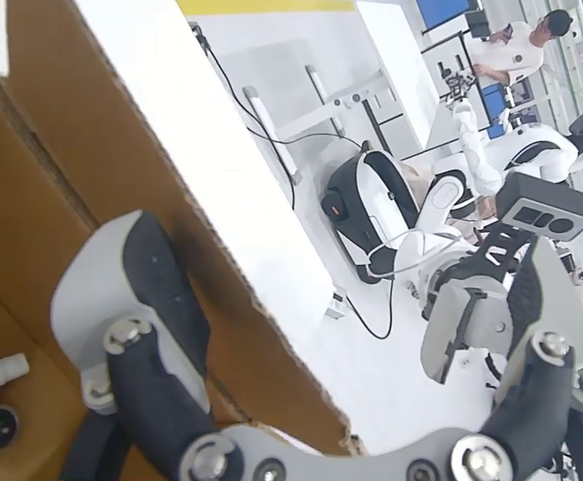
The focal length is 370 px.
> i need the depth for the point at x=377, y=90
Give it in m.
1.424 m
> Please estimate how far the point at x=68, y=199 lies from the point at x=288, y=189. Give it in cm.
156.1 cm
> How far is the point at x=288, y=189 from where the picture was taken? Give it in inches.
68.0 in
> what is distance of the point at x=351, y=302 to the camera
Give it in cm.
198.7 cm
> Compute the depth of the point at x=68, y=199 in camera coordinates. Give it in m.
0.186 m
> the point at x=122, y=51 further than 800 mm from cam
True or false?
False
